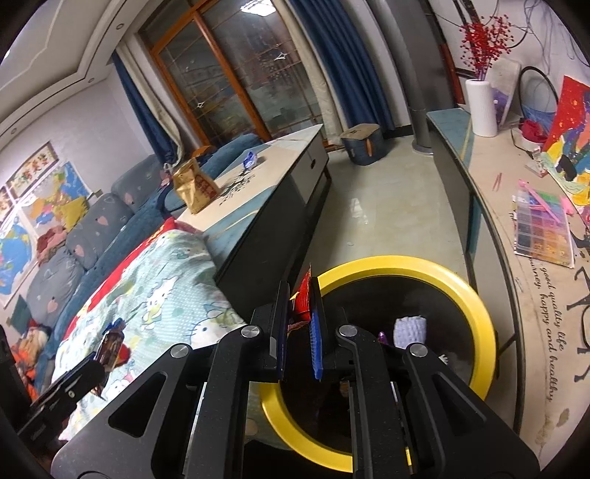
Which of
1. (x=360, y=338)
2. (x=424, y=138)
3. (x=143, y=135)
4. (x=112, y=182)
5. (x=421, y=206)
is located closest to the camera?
(x=360, y=338)

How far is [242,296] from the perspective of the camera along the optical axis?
69.4 centimetres

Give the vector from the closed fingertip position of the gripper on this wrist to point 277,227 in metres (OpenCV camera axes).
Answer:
(-0.069, -0.067, 0.779)

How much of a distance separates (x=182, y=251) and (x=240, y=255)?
0.241 meters

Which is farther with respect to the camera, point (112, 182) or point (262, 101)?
point (112, 182)

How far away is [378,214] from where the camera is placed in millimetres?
1136

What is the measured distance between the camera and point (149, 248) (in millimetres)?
561

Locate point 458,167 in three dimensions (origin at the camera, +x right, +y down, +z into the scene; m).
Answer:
(0.467, -0.193, 0.505)

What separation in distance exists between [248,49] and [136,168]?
6.797ft

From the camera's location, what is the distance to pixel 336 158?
1.883 m

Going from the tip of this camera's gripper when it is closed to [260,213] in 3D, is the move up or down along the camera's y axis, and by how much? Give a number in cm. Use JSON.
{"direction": "up", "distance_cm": 11.0}

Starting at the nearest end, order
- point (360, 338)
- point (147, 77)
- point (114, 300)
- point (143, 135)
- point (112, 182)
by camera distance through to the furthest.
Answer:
point (360, 338) → point (114, 300) → point (147, 77) → point (112, 182) → point (143, 135)

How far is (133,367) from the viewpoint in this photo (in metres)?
0.241

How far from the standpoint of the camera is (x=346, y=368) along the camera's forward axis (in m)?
0.064

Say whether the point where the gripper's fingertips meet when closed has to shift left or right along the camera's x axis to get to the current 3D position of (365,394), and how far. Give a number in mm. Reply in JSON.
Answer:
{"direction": "right", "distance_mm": 18}

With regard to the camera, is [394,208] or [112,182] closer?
[394,208]

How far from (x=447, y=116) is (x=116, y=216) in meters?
3.131

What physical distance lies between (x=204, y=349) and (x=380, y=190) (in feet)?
4.471

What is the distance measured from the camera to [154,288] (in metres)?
0.375

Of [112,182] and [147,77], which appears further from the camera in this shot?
[112,182]

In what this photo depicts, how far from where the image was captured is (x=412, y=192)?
3.727 feet

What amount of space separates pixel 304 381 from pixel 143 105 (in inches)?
122.01

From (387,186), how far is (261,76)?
172.6cm

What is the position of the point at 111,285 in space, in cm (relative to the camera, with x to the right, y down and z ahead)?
(-61.0, 16.9, 56.0)

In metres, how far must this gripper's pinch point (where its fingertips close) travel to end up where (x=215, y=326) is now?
0.190

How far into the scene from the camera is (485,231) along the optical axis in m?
0.374

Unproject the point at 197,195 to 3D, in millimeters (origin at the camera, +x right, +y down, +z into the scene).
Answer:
(-481, -192, 1041)
